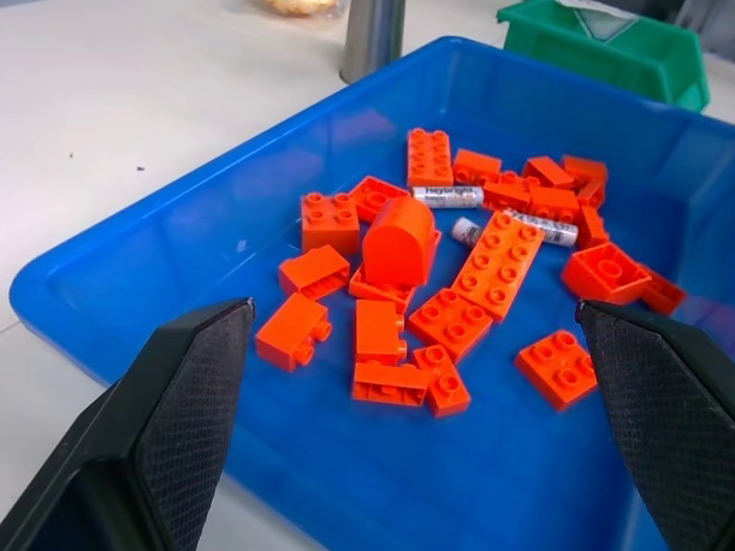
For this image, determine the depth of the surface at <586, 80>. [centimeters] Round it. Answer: Approx. 34 cm
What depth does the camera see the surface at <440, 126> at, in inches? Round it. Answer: Approx. 15 in
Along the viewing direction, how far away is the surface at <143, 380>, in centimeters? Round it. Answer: Approx. 7 cm
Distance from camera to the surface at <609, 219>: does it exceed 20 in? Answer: No
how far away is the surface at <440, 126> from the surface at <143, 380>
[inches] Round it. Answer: Approx. 14 in
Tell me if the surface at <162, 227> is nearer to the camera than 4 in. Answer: No
